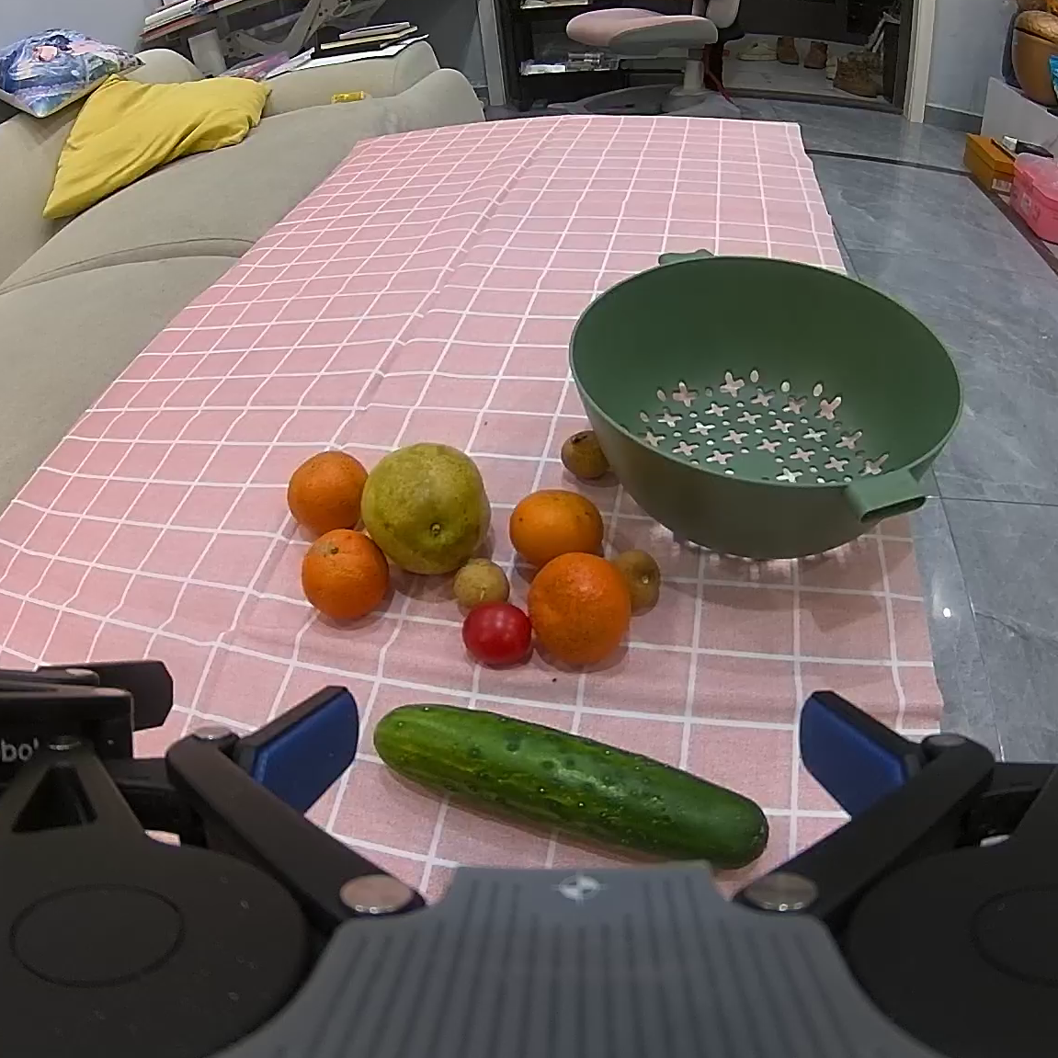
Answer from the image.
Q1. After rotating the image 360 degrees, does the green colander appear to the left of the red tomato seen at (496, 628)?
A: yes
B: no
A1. B

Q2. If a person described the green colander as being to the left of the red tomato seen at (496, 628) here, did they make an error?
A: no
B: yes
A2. B

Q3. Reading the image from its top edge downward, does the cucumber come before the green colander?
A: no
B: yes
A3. A

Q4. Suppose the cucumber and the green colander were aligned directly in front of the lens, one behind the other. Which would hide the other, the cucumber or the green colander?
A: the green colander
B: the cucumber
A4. B

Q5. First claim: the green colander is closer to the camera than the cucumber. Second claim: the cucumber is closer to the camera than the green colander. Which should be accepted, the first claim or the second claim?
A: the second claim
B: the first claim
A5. A

